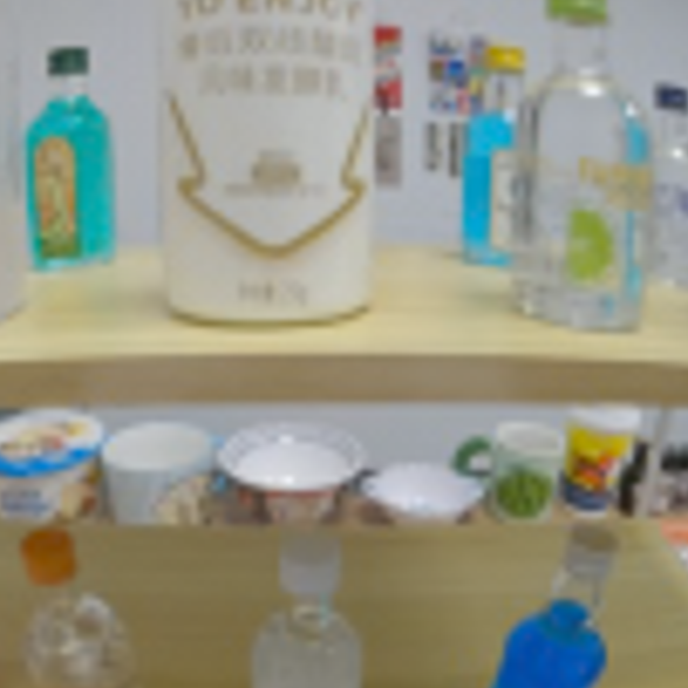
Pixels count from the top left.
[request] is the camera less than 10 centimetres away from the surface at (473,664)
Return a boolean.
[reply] False
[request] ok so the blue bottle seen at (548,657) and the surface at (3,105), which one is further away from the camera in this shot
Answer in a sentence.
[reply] Out of the blue bottle seen at (548,657) and the surface at (3,105), the one further from the camera is the blue bottle seen at (548,657).
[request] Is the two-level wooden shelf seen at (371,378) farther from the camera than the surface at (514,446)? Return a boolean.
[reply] False
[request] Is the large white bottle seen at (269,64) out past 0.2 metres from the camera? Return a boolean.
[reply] False
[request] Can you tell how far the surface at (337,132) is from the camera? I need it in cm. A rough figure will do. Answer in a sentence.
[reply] Seen from the camera, the surface at (337,132) lies at a depth of 12 centimetres.
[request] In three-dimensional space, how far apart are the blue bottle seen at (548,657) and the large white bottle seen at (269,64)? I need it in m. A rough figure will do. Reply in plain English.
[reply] Straight-line distance, the blue bottle seen at (548,657) to the large white bottle seen at (269,64): 0.20 metres.
